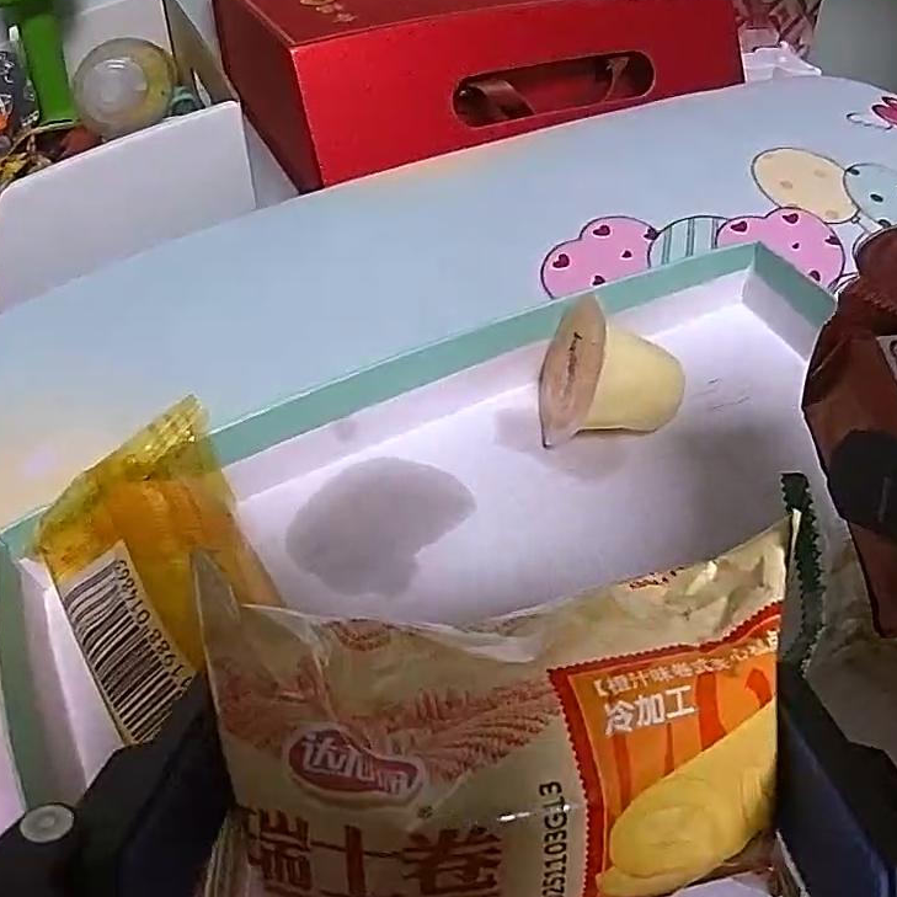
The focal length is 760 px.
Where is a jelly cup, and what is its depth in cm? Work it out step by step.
Pixel: (607, 378)
Edges: (595, 296), (617, 433)
Apparent size = √((617 − 595)² + (433 − 296)²) = 139 px
True size ≈ 4.3 cm
Distance = focal length × true size / apparent size = 760 × 4.3 / 139 = 23.5 cm
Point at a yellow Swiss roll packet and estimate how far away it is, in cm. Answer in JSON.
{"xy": [510, 735], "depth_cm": 8.9}
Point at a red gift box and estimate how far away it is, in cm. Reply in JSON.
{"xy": [484, 58], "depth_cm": 41.3}
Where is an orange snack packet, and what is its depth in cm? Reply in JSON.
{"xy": [140, 551], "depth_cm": 16.4}
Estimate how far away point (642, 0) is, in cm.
43.7
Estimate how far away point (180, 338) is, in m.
0.283
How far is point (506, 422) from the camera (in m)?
0.255
